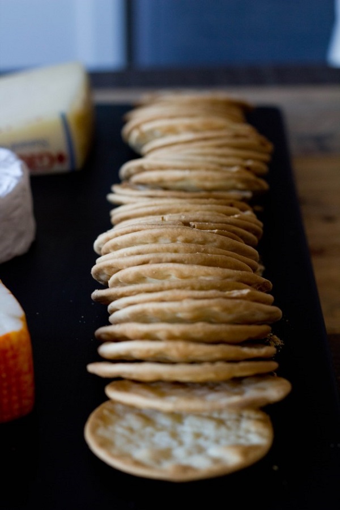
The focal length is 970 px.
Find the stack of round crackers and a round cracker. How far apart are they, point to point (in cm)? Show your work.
Stack of round crackers: at (186, 294), depth ~ 36.1 cm
Round cracker: at (180, 370), depth ~ 34.4 cm
Difference in the image plane ~ 2.6 cm
Depth difference = 36.1 - 34.4 = 1.7 cm
Straight-line distance = sqrt(difference in the image plane**2 + depth difference**2) = sqrt(2.6**2 + 1.7**2) = 3.1 cm
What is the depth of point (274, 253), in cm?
47.0
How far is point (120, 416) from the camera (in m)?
0.356
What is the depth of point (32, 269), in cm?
46.4
